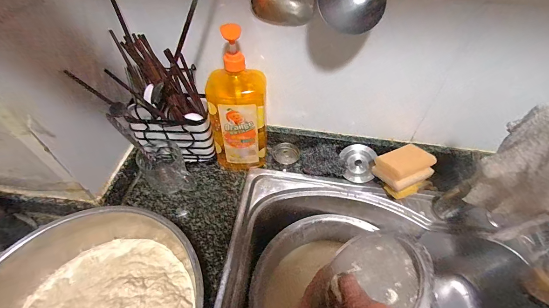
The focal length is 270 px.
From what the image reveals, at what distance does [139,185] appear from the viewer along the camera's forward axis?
1.774 feet

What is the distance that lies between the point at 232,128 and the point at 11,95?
289mm

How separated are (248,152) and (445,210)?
392 mm

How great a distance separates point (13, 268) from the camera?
14.48 inches

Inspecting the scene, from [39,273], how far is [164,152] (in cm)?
25.9

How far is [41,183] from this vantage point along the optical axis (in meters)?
0.431

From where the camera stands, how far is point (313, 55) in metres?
0.465

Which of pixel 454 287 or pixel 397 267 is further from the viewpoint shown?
pixel 454 287

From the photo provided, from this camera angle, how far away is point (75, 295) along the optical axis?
375mm

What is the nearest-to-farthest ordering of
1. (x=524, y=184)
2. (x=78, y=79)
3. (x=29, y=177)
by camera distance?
(x=524, y=184) → (x=78, y=79) → (x=29, y=177)

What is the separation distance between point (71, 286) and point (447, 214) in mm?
632

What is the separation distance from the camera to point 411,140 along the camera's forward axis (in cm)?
56.8

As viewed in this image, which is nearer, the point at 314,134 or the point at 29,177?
the point at 29,177

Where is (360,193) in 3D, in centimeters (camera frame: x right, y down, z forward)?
(17.9, 8.2, 55.8)

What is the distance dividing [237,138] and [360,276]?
1.011ft

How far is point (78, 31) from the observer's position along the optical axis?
1.311 feet

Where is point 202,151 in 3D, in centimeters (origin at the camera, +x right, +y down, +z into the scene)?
(-14.4, -0.5, 53.6)

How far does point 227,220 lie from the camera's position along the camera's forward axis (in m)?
0.500

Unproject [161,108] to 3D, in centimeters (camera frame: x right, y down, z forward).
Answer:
(-20.2, -8.3, 48.4)

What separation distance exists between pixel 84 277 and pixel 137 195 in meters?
0.168

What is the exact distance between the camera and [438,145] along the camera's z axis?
0.563m

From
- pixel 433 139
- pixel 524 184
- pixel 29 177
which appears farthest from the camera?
pixel 433 139
